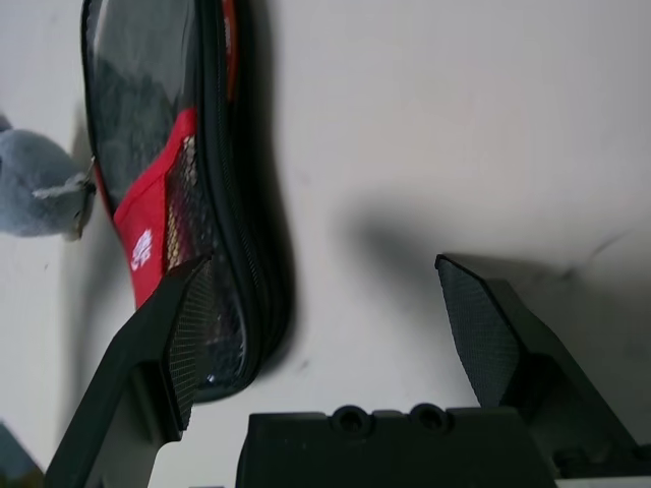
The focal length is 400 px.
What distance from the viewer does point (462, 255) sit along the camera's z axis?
0.136 m

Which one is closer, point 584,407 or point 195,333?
point 584,407

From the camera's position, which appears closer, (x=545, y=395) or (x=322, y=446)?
(x=322, y=446)

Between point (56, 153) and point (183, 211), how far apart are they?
7.36 inches

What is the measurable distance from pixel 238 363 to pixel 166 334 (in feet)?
0.361

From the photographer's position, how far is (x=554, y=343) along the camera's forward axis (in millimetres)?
84

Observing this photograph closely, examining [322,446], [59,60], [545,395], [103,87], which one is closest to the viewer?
[322,446]

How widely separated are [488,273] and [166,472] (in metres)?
0.266

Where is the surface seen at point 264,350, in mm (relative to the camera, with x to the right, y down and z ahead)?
(-26, 50, 189)

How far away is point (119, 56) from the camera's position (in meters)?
0.258

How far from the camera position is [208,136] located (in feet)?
0.620

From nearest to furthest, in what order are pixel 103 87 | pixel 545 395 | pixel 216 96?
pixel 545 395 → pixel 216 96 → pixel 103 87

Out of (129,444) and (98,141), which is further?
(98,141)

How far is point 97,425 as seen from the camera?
2.59 inches

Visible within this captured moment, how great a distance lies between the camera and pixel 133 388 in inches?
3.02

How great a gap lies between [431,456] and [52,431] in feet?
1.756

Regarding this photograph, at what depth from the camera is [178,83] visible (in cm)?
20.8

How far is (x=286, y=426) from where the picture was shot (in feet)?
0.207

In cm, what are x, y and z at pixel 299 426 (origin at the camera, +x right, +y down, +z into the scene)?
(-0.3, 2.9, 6.3)

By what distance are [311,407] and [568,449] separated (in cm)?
13.0

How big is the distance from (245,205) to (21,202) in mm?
225

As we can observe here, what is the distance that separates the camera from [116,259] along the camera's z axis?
325 mm

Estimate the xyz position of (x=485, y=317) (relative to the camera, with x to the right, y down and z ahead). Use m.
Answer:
(0.042, 0.019, 0.100)
